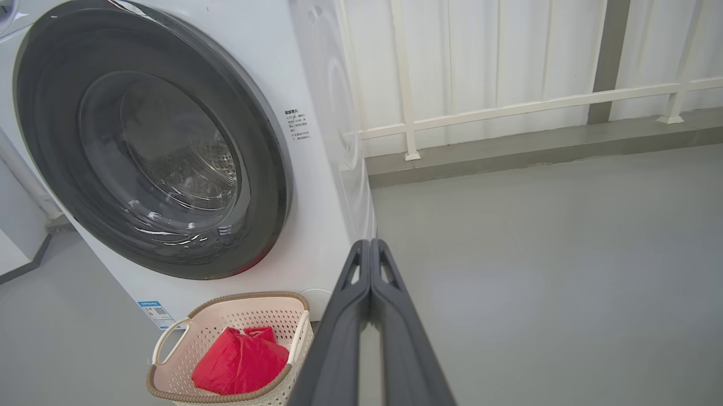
### Between point <288, 243> and point <663, 226>, which is at greater depth? Return JSON.
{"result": "point <663, 226>"}

### What's the length of the vector from point <296, 270> to point <605, 352>, in cm? Return JSON.
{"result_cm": 64.6}

### How far away from the viewer does point <386, 208> sit, in cm? Return JSON.
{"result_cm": 119.5}

### How far are point <663, 226> and point <294, 353> from each other, in cm? Return JSON.
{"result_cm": 107.1}

### Which is at less depth: point <250, 86> or point <294, 353>? Return JSON.
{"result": "point <250, 86>"}

### How much distance separates the camera from point <605, 352>, in cm? Return JSON.
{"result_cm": 52.4}

### What's the range from the camera to point <296, 270>, in cm? Return JSON.
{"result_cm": 61.0}

### How far is point <386, 208> to point <288, 243>, in cm? Return JSON.
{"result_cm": 68.4}

